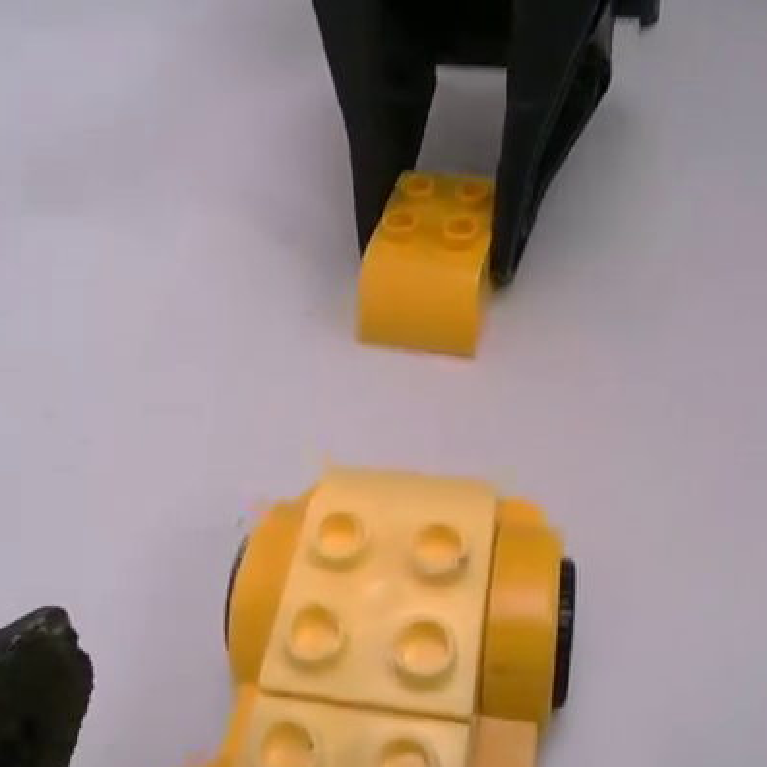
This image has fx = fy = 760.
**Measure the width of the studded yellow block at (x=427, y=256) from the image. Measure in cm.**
3.2

